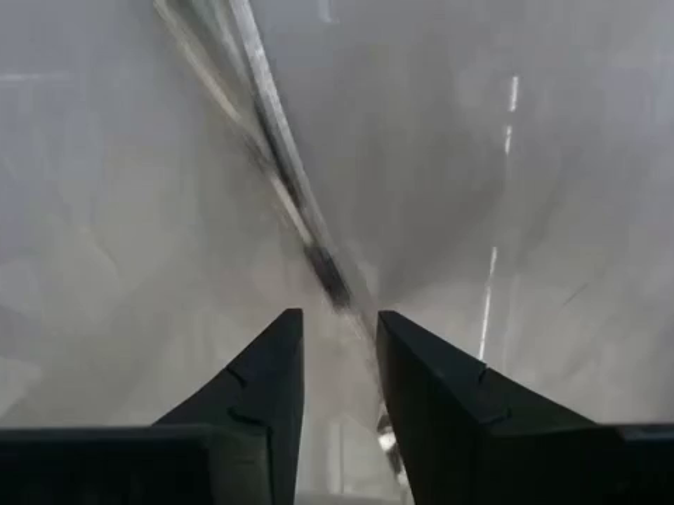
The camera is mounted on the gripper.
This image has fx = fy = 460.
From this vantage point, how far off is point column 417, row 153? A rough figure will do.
10 centimetres
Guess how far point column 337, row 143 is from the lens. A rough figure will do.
10 centimetres
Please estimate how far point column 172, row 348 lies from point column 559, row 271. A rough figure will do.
10 centimetres
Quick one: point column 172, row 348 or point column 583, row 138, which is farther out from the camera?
point column 172, row 348
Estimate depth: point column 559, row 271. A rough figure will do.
11 centimetres
